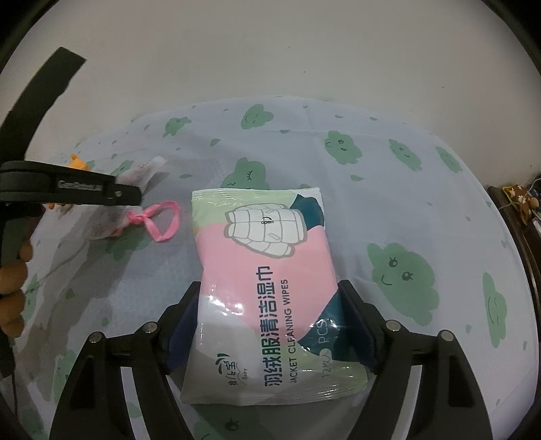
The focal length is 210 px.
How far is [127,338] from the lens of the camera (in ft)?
0.205

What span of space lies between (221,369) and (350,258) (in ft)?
0.331

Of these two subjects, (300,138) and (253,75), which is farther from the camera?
(253,75)

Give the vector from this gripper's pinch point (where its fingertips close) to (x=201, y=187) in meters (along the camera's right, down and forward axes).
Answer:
(-0.063, -0.074, 0.048)

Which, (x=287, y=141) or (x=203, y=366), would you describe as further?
(x=287, y=141)

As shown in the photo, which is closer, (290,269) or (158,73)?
(290,269)

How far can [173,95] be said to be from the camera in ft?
0.960

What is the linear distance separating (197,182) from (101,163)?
217mm

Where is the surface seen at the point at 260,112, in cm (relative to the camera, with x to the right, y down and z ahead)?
(-1.4, -17.1, 27.0)

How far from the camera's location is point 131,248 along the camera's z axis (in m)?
0.139

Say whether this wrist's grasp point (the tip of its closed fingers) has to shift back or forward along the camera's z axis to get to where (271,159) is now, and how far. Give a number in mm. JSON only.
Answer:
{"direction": "forward", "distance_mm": 69}

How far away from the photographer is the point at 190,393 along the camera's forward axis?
6.9 cm

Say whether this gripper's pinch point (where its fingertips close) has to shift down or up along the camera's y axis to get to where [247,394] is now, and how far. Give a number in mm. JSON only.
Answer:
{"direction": "down", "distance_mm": 34}

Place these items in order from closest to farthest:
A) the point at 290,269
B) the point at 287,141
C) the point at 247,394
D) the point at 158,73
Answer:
the point at 247,394, the point at 290,269, the point at 287,141, the point at 158,73

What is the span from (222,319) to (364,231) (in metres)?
0.113

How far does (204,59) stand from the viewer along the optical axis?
0.804ft

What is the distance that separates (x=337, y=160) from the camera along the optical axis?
19.7 cm

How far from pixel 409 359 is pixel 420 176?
0.212 m

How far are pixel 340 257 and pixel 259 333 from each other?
74 mm

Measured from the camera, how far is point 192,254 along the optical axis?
0.443 ft

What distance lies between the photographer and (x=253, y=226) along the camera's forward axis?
11.5 cm

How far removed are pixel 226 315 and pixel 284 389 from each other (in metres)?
0.043

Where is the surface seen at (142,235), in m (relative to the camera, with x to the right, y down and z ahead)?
(-0.104, 0.004, 0.147)

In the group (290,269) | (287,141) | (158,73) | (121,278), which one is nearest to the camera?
(290,269)

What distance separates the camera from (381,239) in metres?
0.138

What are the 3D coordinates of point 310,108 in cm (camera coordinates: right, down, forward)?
(6.1, -18.3, 27.5)

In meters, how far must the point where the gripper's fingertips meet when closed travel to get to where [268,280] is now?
0.036
